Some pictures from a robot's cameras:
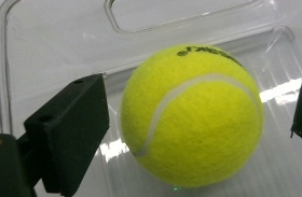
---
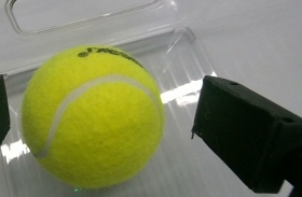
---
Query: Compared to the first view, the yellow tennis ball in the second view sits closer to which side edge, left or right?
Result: left
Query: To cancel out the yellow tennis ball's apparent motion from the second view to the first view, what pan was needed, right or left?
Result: right
